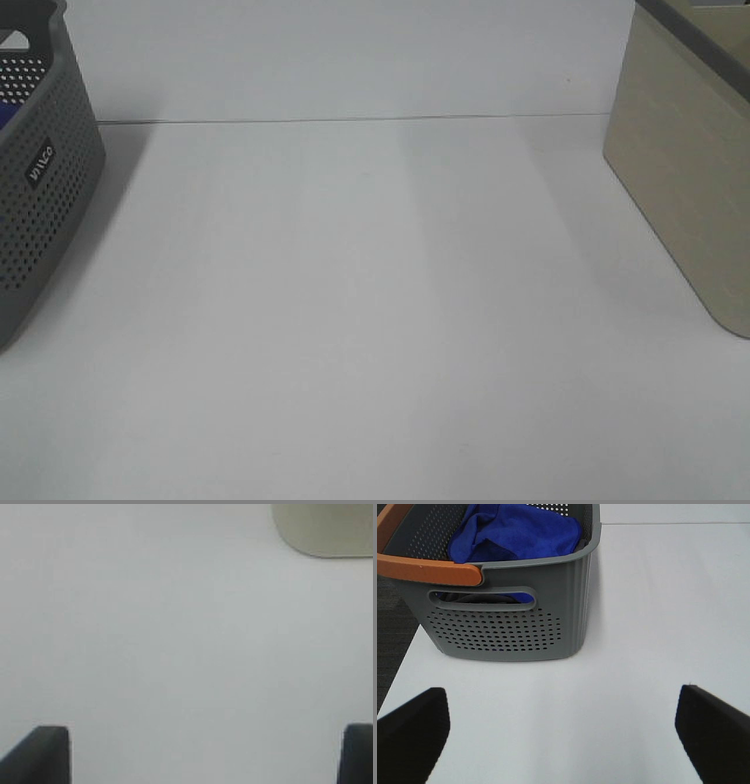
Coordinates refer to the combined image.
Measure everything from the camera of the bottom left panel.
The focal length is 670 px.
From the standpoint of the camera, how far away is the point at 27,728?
34.7cm

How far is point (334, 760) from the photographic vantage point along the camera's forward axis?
0.340 meters

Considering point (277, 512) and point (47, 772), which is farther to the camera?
point (277, 512)

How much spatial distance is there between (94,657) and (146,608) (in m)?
0.042

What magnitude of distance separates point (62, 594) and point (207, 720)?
113mm

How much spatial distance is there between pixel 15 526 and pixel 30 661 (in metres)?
0.095

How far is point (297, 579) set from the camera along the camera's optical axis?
1.290 feet

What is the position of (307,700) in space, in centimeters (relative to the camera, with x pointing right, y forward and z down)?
(6.4, 35.5, 3.0)

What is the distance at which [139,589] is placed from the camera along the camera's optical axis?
38.9 cm

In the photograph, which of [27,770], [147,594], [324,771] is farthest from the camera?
[147,594]

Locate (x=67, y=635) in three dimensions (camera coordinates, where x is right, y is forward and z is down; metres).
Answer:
(-0.066, 0.373, -0.005)

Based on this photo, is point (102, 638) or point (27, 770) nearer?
point (27, 770)

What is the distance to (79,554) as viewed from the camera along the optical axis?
0.400 meters

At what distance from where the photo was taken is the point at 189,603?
38.4cm

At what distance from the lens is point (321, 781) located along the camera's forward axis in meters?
0.334

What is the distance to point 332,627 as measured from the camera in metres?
0.377

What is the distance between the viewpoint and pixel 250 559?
400 millimetres

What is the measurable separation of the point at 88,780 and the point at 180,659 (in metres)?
0.080

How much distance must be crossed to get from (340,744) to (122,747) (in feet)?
0.363

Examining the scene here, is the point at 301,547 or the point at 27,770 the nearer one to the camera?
the point at 27,770

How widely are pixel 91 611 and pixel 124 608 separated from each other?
0.062 feet

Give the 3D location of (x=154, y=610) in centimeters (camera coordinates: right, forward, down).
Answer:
(-1.8, 38.2, -1.9)

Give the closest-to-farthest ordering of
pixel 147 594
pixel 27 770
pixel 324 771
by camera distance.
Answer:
pixel 27 770, pixel 324 771, pixel 147 594
